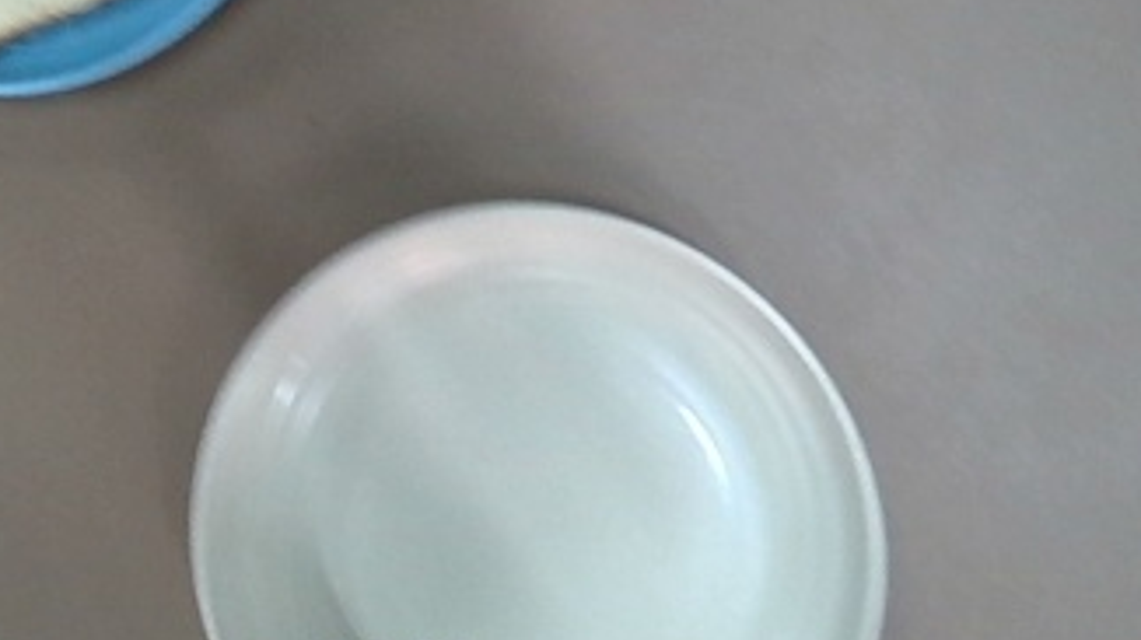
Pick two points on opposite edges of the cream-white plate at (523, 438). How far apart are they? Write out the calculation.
Real size ≈ 19.9 cm
Opposite edges: (215, 409), (880, 628)
Size in the image = √((880 − 215)² + (628 − 409)²) = 700 px
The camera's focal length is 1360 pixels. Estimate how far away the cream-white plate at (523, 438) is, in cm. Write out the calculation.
Distance from the camera = focal length × real size ÷ size in the image = 1360 × 19.9 ÷ 700 = 38.7 cm
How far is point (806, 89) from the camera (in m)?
0.392
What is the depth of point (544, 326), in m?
0.397
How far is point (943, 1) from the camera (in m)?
0.385
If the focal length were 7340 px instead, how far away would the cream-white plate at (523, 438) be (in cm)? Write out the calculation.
Distance from the camera = focal length × real size ÷ size in the image = 7340 × 19.9 ÷ 700 = 208.7 cm
